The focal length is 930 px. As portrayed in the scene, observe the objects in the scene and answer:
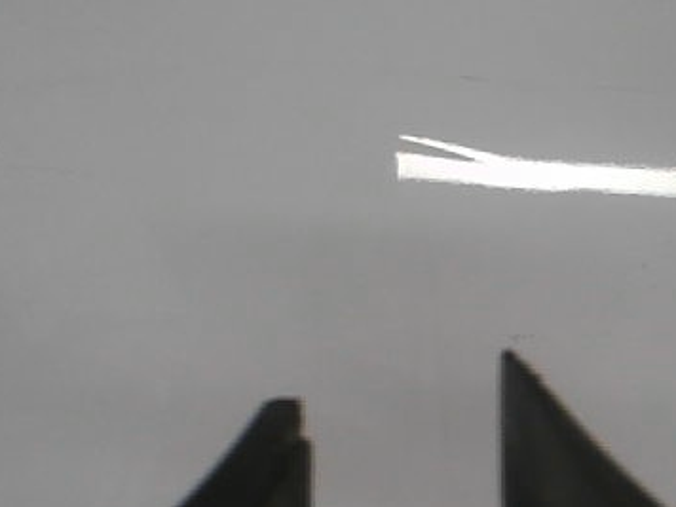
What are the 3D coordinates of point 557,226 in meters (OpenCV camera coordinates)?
(0.084, -0.010, 0.354)

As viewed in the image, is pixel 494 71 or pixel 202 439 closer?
pixel 494 71

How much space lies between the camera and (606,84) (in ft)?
1.142

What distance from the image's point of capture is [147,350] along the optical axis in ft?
1.248

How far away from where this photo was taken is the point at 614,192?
1.149ft

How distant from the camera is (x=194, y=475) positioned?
0.380 meters

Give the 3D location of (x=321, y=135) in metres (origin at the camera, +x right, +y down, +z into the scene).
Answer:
(-0.006, -0.046, 0.365)

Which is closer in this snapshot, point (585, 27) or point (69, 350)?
point (585, 27)

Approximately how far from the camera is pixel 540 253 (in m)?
0.355

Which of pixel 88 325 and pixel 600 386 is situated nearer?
pixel 600 386

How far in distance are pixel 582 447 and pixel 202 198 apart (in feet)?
0.961

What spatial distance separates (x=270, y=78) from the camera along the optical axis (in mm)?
367

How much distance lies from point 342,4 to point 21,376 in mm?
196

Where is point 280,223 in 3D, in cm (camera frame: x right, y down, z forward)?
(-2.3, -1.2, 37.0)

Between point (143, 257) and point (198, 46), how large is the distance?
8.7 cm

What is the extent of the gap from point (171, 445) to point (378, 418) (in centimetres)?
8.3

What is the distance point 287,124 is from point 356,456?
0.133m

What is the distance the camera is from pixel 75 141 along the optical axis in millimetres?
380

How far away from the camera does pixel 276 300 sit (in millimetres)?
372

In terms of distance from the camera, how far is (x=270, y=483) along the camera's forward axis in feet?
0.300

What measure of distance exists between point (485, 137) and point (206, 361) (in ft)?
0.462
